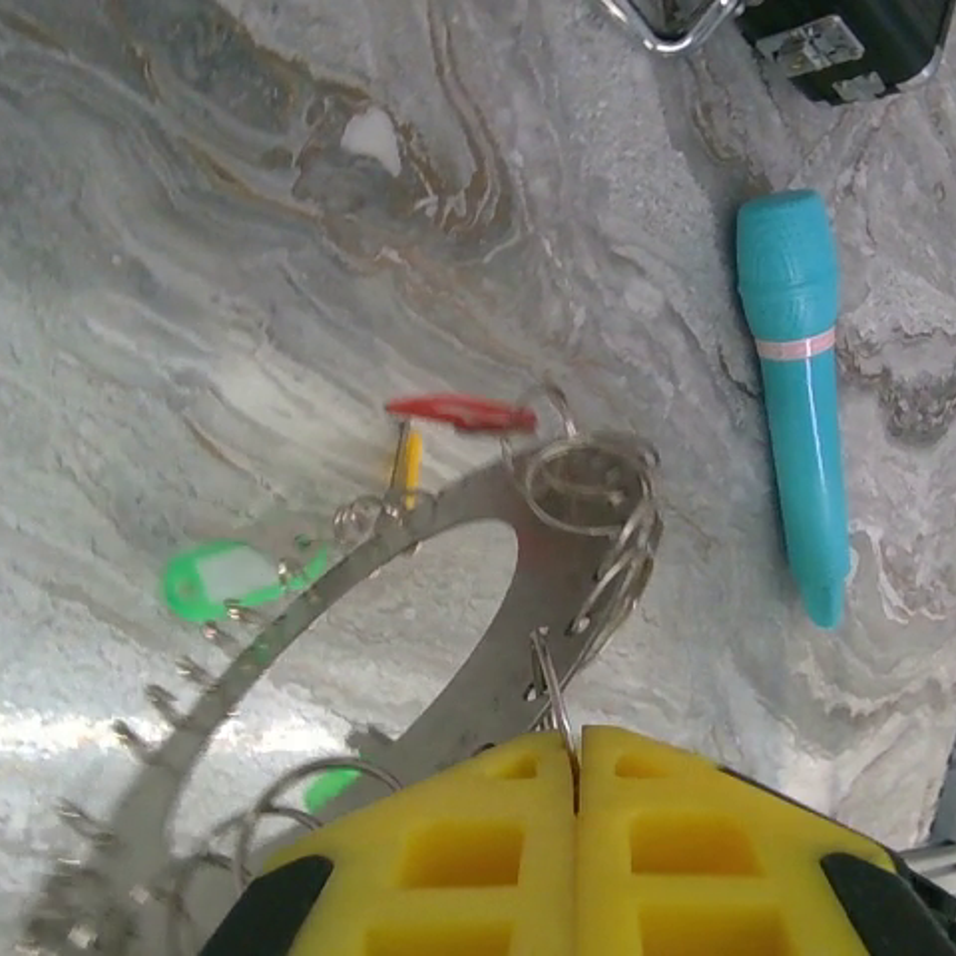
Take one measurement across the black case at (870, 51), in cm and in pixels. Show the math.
True size: about 7.6 cm
Opposite edges: (759, 51), (941, 51)
Size in pixels = 941 - 759 = 182 px
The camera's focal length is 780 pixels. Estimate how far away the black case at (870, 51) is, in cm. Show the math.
Depth = focal length * true size / size in pixels = 780 * 7.6 / 182 = 32.6 cm
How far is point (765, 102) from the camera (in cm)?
36.8
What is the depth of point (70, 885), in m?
0.233
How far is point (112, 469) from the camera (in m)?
0.223
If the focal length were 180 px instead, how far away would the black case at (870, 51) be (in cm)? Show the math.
Depth = focal length * true size / size in pixels = 180 * 7.6 / 182 = 7.5 cm
